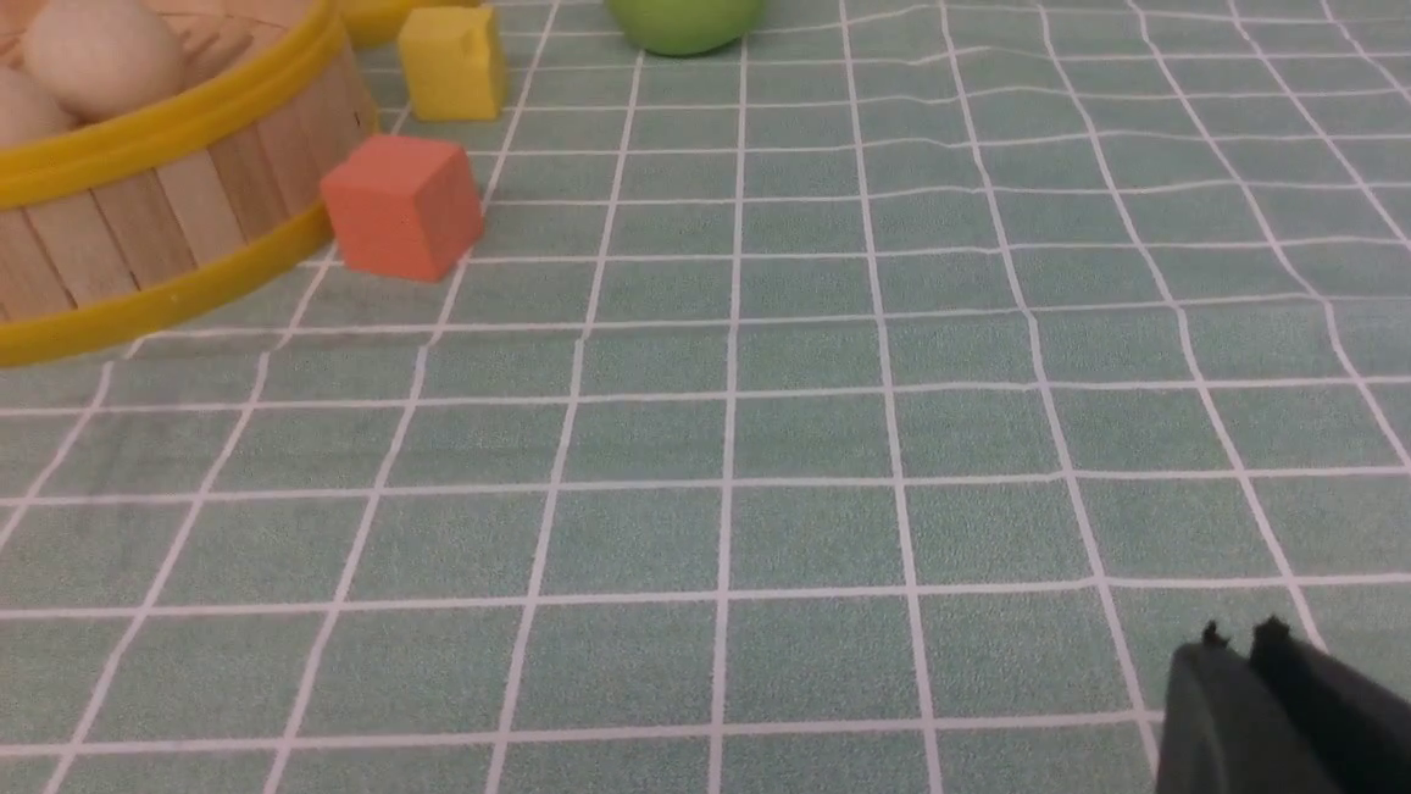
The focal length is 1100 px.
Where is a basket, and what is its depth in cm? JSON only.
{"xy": [160, 203], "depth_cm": 34.8}
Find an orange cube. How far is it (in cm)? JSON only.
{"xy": [404, 205], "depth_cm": 36.4}
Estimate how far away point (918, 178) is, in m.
0.406
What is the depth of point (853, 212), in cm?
39.4
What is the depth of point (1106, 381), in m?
0.321
